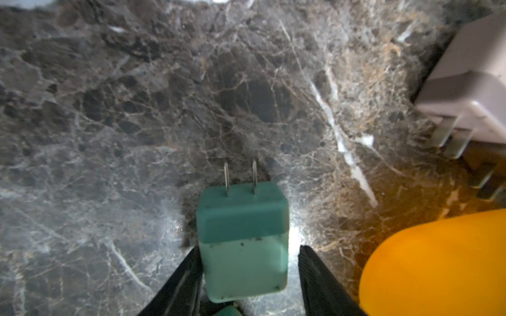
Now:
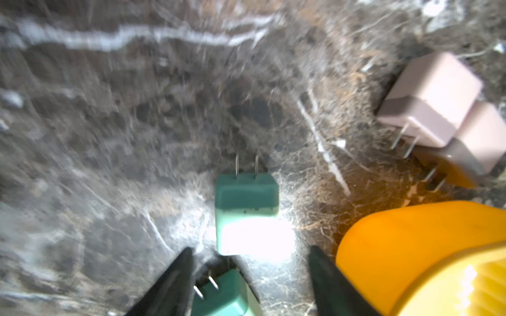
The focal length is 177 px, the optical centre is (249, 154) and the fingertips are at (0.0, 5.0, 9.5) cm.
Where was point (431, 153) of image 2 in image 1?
[489, 150]
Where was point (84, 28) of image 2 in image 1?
out of view
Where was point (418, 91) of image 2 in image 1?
[487, 64]
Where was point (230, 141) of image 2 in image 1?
[220, 141]
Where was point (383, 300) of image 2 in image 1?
out of view
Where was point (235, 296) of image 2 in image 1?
out of view
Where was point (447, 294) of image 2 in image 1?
out of view
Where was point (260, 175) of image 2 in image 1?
[262, 186]
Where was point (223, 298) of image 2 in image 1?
out of view
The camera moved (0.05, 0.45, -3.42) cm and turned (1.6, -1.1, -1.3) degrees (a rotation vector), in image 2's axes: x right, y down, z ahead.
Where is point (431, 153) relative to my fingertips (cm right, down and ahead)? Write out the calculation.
Match in image 1: (489, 150)
Lens distortion: small
Corrected for the turn = (489, 150) rotated by (-1.6, 1.1, 1.3) degrees = (499, 161)
Shift in x = 499 - 431 = 68 px
Pixels from centre = 499 - 249 = 250 px
Depth = (focal length · move right - pixels from centre · move ahead) / shift = (177 · 0.05 - 250 · (-3.42)) / 68 = (8.85 - (-855)) / 68 = 863.85 / 68 = 12.7 cm
Right of the camera = (x - centre x) · depth / focal length = (431 - 249) · 12.7 / 177 = 13.1 cm
Down from the camera = (y - centre y) · depth / focal length = (153 - 154) · 12.7 / 177 = -0.1 cm
Offset = (right, down, depth) - fingertips = (13.1, -0.1, 12.7) - (0.0, 5.0, 9.5) = (13.1, -5.1, 3.2) cm
Would closing now pinch that exact spot? no
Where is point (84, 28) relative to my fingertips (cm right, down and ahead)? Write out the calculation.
Match in image 1: out of view, so can't triangulate
Depth ≈ 10.6 cm
Right of the camera ≈ -9.9 cm
Down from the camera ≈ -7.1 cm
Offset = (right, down, depth) - fingertips = (-9.9, -7.1, 10.6) - (0.0, 5.0, 9.5) = (-9.9, -12.1, 1.1) cm
Would closing now pinch that exact spot? no
